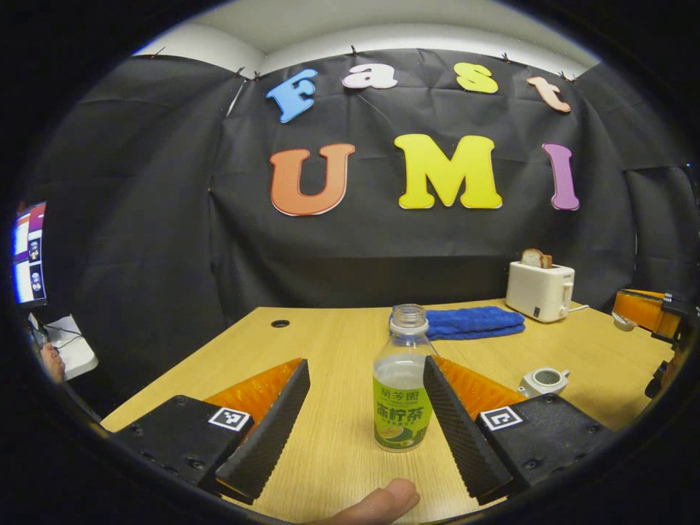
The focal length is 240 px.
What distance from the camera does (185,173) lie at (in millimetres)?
613

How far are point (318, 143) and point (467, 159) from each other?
49.9cm

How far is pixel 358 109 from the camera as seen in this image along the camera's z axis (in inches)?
26.03

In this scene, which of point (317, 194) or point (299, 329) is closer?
point (299, 329)

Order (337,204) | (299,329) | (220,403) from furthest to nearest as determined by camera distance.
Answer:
(337,204) → (299,329) → (220,403)

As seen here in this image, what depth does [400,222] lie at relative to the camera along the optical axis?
0.673 meters

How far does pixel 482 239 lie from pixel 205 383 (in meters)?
0.826

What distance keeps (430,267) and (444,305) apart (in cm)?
15.0

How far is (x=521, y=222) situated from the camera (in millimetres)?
627

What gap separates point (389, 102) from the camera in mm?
630

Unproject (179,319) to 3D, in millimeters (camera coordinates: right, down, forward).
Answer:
(-568, 204, 600)

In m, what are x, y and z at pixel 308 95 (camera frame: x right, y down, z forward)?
(-0.178, -0.747, 0.683)

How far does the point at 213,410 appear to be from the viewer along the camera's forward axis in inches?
2.57

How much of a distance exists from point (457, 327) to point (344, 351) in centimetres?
25.2

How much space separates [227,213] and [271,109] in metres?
0.503

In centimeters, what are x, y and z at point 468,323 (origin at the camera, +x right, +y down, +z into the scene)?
(25.9, 15.2, 44.9)

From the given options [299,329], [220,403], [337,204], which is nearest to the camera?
[220,403]

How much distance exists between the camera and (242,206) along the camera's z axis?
0.737m

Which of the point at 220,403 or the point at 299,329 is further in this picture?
the point at 299,329

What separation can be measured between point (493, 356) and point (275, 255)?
67.8 cm

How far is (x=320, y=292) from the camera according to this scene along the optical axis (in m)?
0.731

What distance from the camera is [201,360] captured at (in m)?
0.380
